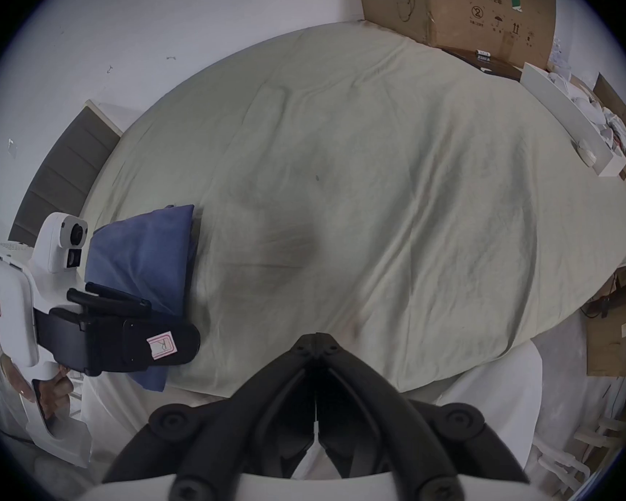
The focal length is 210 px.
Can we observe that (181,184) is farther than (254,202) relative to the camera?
Yes

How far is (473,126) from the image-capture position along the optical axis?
6.60 inches

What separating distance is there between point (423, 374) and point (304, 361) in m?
0.096

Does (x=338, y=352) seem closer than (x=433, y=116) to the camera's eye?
Yes

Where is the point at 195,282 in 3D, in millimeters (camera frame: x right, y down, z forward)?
(-117, 31, 181)

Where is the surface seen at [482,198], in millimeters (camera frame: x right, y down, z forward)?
(150, -46, 139)

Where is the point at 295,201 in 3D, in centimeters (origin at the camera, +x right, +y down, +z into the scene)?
(-1.6, -4.5, 18.4)

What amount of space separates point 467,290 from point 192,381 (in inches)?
9.63

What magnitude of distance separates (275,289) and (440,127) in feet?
0.795

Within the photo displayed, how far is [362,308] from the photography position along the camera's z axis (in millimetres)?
138

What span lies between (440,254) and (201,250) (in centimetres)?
21.7

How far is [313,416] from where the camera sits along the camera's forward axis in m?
0.077

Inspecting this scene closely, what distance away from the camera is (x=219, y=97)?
351 millimetres

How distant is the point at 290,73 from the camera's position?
1.000 feet

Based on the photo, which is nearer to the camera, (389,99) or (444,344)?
(444,344)

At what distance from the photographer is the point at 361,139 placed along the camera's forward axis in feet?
0.634

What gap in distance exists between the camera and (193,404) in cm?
14.6

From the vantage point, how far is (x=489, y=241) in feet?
0.414

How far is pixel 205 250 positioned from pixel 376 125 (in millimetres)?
227

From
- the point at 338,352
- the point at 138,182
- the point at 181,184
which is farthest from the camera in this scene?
the point at 138,182

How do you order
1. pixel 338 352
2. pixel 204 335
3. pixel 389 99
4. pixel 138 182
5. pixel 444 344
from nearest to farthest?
1. pixel 338 352
2. pixel 444 344
3. pixel 204 335
4. pixel 389 99
5. pixel 138 182

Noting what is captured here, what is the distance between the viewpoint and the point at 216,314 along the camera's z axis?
164 mm

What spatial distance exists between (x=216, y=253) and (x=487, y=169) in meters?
0.283
